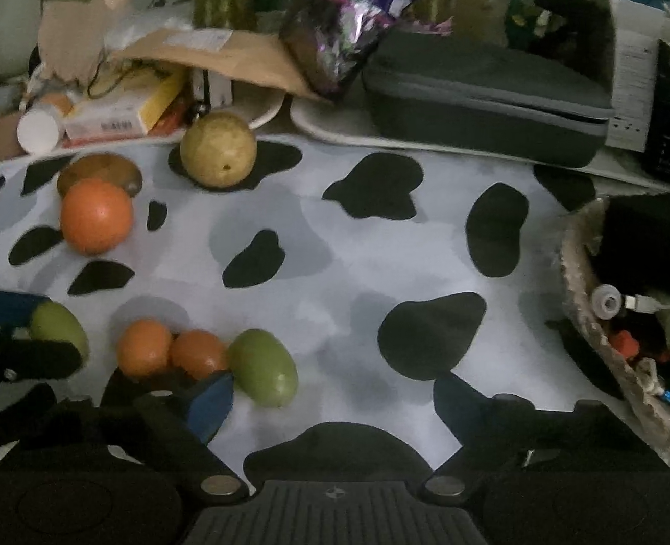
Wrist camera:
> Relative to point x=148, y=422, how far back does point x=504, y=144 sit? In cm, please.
about 19.4 centimeters
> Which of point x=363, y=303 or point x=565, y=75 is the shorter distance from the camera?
point x=363, y=303
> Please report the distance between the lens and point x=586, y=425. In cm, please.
about 7.0 centimeters
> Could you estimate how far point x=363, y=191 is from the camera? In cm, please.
about 25.4 centimeters
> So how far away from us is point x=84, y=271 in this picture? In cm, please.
about 21.6 centimeters
